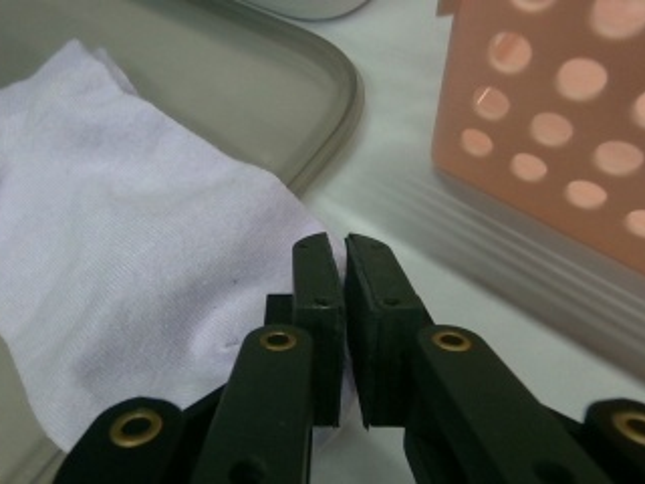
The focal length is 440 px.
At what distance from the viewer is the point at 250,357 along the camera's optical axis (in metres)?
0.065

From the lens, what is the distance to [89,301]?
0.329 feet

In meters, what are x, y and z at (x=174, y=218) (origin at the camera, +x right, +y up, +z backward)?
(-0.037, 0.006, -0.106)

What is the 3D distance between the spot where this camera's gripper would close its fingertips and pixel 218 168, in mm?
44

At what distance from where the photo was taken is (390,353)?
7.5cm

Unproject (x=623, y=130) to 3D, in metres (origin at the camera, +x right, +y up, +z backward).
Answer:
(0.062, 0.023, -0.093)

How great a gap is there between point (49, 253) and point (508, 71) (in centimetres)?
12.4

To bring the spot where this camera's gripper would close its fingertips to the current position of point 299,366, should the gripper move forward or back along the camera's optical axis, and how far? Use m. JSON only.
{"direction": "back", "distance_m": 0.048}

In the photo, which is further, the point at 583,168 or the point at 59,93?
the point at 59,93

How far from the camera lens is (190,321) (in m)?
0.099

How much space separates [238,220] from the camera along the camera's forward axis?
10.4 centimetres

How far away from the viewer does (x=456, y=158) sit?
0.436 feet

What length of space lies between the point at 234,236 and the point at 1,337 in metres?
0.082

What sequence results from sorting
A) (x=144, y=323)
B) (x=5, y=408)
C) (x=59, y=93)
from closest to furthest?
(x=144, y=323), (x=5, y=408), (x=59, y=93)

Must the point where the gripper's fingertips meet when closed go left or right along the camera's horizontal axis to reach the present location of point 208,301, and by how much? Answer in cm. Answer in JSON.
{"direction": "left", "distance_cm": 2.9}

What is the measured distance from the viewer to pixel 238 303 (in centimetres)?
10.2

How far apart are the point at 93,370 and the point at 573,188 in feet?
0.406

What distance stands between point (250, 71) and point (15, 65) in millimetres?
107

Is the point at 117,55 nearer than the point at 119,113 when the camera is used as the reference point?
No

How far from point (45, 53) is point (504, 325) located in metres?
0.211

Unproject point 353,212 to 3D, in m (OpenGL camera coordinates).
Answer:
(0.010, 0.009, -0.141)

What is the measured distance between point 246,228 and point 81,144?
0.068 meters

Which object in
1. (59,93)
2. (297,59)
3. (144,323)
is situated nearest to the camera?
(144,323)

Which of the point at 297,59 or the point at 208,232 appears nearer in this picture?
the point at 208,232

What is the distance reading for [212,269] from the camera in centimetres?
10.0

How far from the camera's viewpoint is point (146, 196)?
0.117 m

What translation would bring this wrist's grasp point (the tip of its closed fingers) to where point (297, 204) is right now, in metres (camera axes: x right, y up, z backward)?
(-0.009, 0.018, -0.001)
